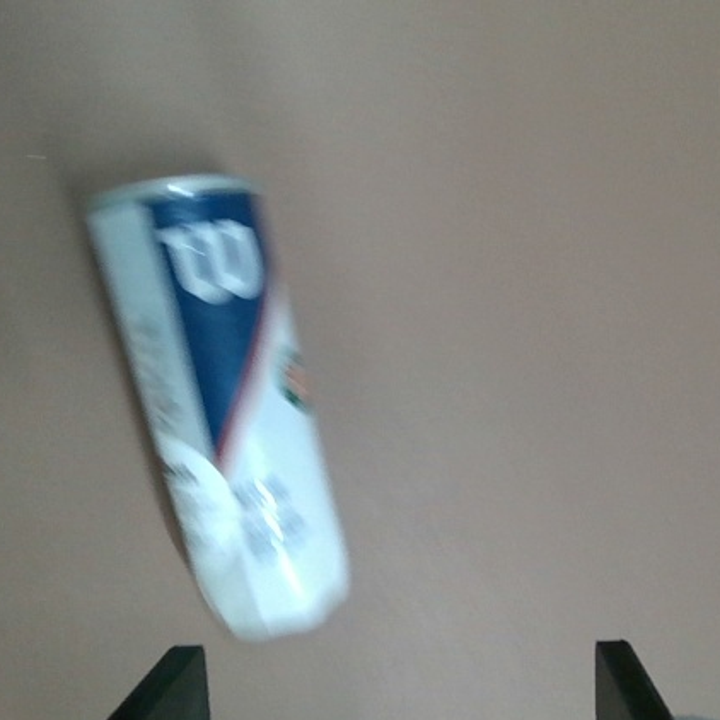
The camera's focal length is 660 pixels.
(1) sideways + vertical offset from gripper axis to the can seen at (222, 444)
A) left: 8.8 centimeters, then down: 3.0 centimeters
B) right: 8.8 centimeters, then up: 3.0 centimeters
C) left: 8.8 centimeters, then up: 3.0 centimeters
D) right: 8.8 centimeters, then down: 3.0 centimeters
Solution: C
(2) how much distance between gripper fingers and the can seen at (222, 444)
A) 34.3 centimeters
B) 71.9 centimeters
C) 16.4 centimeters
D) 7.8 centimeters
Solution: C
